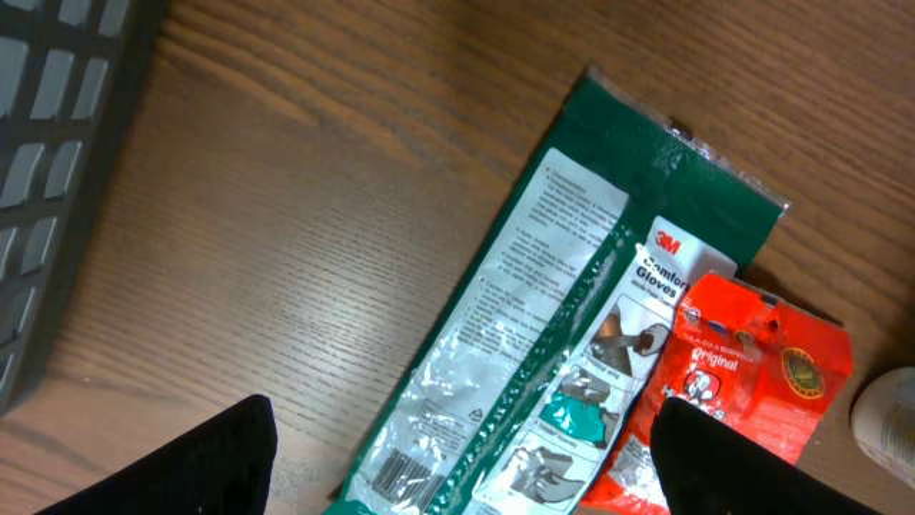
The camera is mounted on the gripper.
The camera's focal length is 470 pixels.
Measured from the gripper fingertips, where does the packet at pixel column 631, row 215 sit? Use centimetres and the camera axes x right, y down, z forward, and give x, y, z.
9.3, -5.7, 15.5
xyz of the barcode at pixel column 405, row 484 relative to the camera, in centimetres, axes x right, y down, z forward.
-3.4, 13.7, 27.9
